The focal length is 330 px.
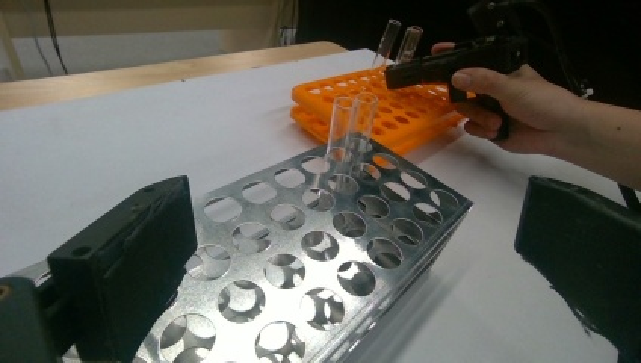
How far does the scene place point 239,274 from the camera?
5.55 inches

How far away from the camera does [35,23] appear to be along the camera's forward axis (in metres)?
1.151

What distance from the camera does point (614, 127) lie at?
309 millimetres

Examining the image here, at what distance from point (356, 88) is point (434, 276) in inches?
8.98

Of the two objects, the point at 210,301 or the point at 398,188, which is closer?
the point at 210,301

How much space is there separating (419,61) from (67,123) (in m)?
0.363

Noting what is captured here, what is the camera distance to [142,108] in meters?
0.354

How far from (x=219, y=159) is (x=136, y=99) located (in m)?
0.141

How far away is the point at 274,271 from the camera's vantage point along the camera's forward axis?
14.8 centimetres

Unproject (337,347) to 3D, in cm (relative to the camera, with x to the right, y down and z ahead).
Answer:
(0.7, 6.6, 12.9)

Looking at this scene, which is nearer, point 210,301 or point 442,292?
point 210,301

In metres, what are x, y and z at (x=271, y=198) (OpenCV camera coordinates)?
(-0.028, 0.010, 0.191)

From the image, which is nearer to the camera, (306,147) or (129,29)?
(306,147)

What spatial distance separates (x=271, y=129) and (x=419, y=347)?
260mm

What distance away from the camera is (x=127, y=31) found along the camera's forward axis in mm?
1385

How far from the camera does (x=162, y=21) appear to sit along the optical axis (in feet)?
4.775

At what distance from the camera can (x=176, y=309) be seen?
4.91 inches
